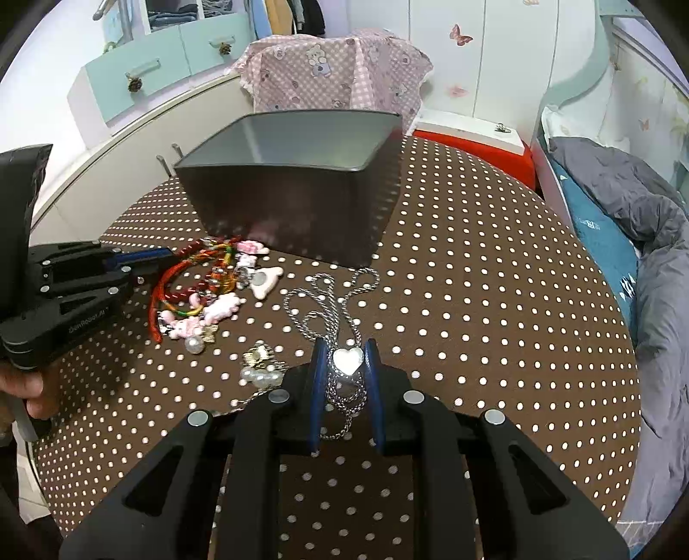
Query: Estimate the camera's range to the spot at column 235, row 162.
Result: Roughly 12.7 cm
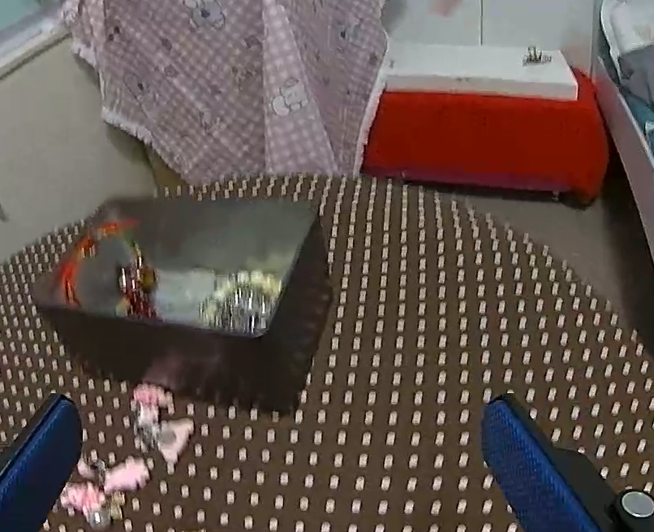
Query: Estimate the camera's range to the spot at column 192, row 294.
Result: Roughly 31.1 cm
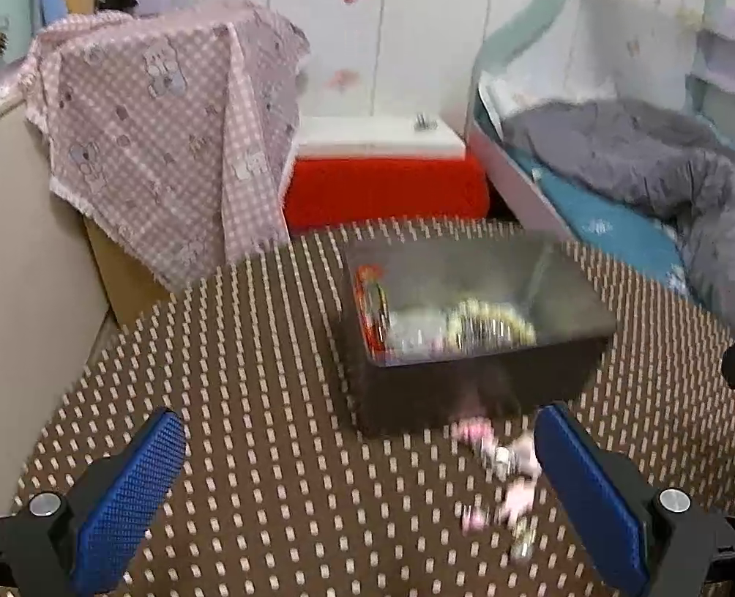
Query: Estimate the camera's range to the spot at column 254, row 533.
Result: Roughly 19.1 cm
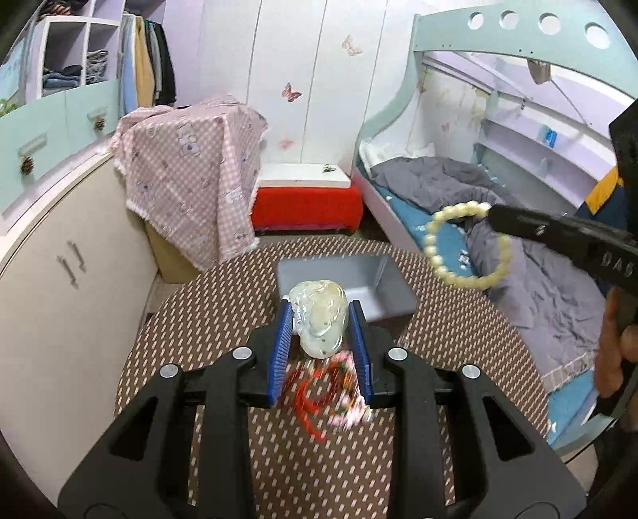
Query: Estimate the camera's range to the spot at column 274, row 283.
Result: Roughly 33.4 cm
